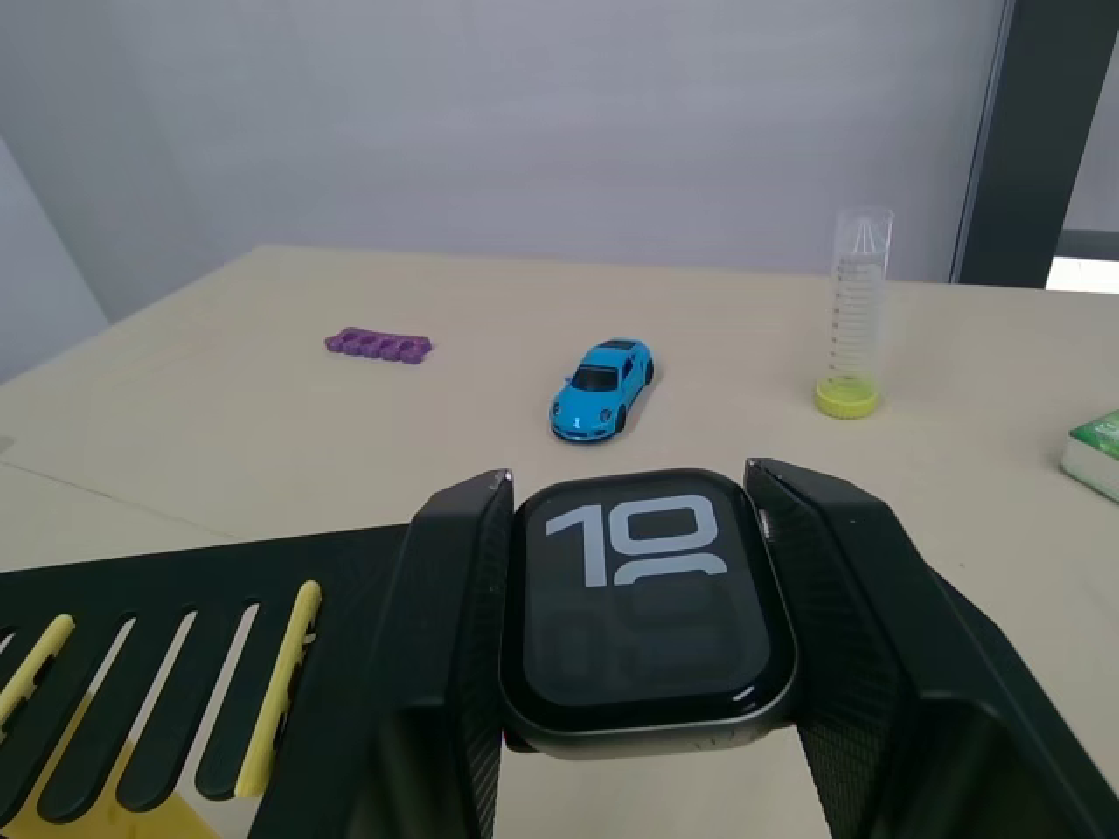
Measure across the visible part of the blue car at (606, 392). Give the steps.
Physical size ~ 4.2 cm
Opposite edges: (574, 374), (630, 406)
Apparent size = sqrt((630 - 574)**2 + (406 - 374)**2) = 64 px
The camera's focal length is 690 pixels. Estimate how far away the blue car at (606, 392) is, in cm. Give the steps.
Depth = focal length * physical size / apparent size = 690 * 4.2 / 64 = 45.3 cm
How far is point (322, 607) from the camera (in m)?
0.090
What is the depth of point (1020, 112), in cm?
57.7
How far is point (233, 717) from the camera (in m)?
0.080
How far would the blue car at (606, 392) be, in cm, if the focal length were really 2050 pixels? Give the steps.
Depth = focal length * physical size / apparent size = 2050 * 4.2 / 64 = 134.5 cm
